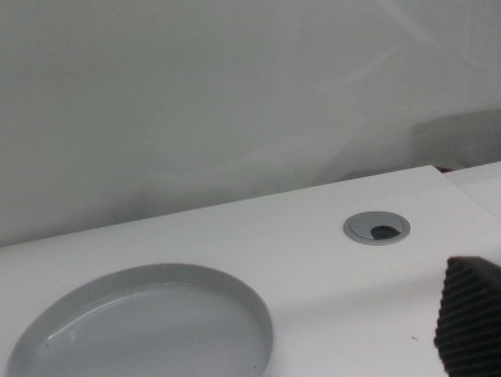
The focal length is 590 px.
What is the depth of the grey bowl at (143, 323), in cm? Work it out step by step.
True size ≈ 18.1 cm
Edges: (33, 323), (272, 323)
Size in pixels = 272 - 33 = 239 px
Distance = focal length · true size / size in pixels = 590 · 18.1 / 239 = 44.7 cm
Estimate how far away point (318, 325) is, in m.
0.427
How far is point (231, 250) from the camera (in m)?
0.540
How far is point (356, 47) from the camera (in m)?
0.622
